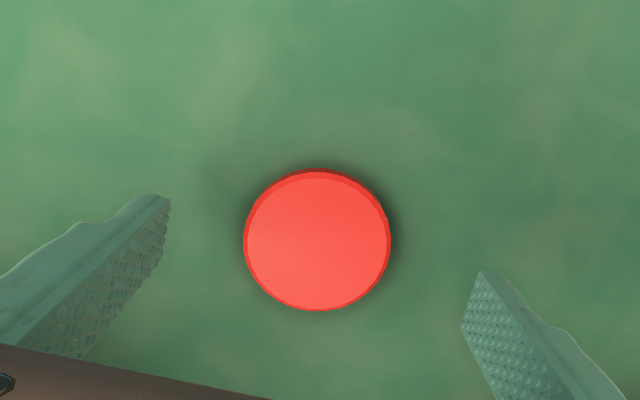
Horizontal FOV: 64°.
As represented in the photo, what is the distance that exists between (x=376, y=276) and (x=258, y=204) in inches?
2.21

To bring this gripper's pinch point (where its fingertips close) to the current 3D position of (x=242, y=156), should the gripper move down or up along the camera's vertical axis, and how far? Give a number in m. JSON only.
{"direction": "up", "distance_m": 0.041}

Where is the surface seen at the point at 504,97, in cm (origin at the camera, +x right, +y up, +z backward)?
(7.2, 4.0, -20.0)

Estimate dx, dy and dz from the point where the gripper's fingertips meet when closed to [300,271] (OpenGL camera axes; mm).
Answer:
(-8, -6, -25)

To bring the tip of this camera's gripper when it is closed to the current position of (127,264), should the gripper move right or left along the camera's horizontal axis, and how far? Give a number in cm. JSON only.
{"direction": "left", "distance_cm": 5.3}

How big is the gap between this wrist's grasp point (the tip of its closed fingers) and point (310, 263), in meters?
0.025

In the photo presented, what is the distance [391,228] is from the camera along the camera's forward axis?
215 mm

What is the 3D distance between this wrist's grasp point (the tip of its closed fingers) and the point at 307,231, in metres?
0.024

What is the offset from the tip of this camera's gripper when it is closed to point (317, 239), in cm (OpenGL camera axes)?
(-0.1, 0.8, -2.2)

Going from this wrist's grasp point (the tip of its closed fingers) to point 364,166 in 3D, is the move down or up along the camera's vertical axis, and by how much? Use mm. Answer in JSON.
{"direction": "up", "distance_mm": 37}

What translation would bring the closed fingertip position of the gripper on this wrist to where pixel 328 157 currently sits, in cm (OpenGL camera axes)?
(0.3, 4.0, -2.3)

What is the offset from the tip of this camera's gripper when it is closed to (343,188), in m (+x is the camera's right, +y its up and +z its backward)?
(0.009, 0.028, -0.016)

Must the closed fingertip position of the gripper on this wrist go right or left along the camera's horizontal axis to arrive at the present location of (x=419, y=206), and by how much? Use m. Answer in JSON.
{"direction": "right", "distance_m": 0.041}

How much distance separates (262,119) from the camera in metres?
0.203

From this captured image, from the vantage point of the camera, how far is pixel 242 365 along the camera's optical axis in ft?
0.765

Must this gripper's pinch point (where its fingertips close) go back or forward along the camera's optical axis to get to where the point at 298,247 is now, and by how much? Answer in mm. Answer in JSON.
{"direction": "forward", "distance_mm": 23}

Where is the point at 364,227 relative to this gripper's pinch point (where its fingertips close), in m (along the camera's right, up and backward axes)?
(0.018, 0.012, -0.020)

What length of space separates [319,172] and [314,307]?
0.057m

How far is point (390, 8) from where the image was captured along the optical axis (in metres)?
0.192

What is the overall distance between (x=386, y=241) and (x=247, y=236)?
0.182ft
